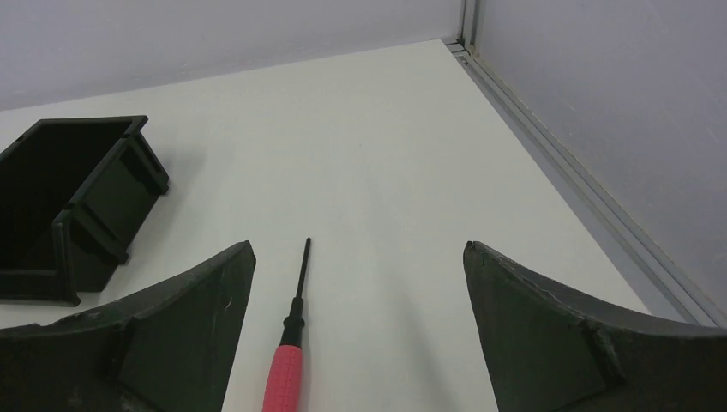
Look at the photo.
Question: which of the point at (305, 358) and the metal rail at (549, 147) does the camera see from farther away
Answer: The metal rail at (549, 147).

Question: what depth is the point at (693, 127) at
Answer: 11 inches.

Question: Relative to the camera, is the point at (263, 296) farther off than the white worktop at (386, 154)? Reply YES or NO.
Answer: NO.

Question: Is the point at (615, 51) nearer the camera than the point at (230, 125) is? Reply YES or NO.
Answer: YES.

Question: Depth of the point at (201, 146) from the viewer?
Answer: 18 inches.

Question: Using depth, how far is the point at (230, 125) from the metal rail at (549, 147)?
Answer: 16 inches.

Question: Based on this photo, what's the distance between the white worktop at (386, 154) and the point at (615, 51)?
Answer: 9 inches.

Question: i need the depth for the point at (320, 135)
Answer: 18 inches.

